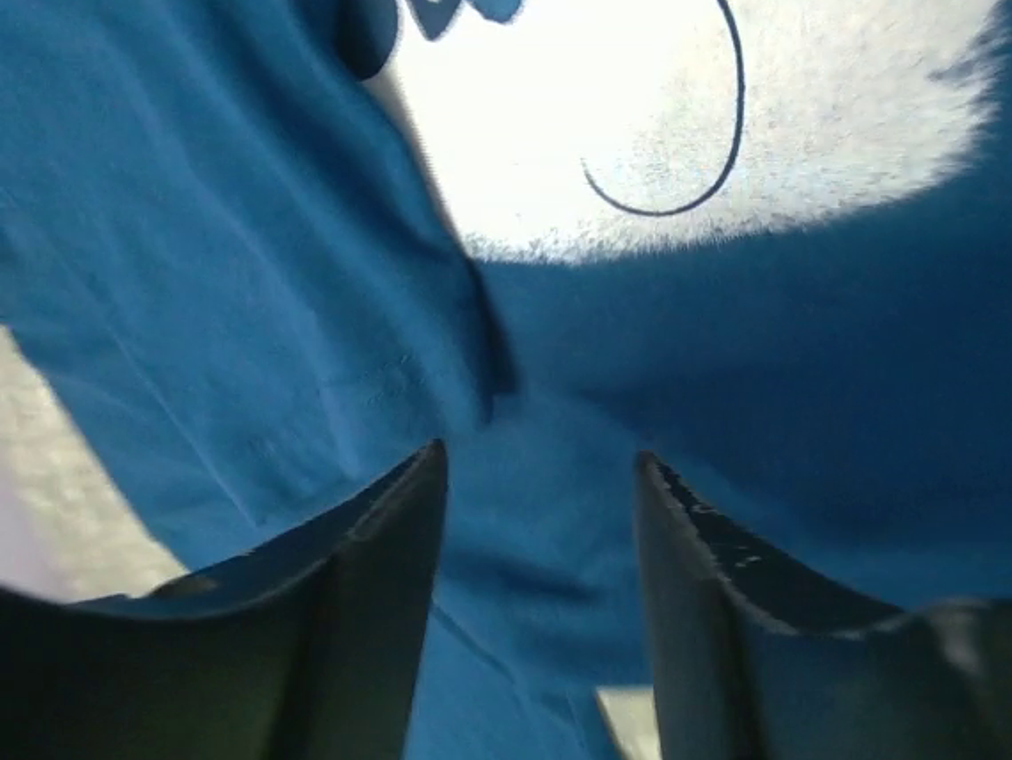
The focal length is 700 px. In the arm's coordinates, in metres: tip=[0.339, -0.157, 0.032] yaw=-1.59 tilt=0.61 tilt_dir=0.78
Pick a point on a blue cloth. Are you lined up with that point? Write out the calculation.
Blue cloth: at (893, 386)
Where the gripper would land if lowered vertically: (581, 421)
Offset right in the image ≈ 0.064 m
Offset up in the image ≈ 0.025 m
Image right, in the arm's axes = (cos(yaw), sin(yaw)) = (cos(-1.59), sin(-1.59)) = (-0.019, -1.000)
Image up, in the arm's axes = (-sin(yaw), cos(yaw)) = (1.000, -0.019)
Move = offset right * image right + offset up * image up = 0.064 * (-0.019, -1.000) + 0.025 * (1.000, -0.019) = (0.024, -0.064) m
Goal = tip + move = (0.339, -0.157) + (0.024, -0.064) = (0.363, -0.221) m
Length of the move = sqrt(0.024^2 + (-0.064)^2) = 0.068 m
Lined up (within 0.02 m)? 0.068 >= 0.02, so no
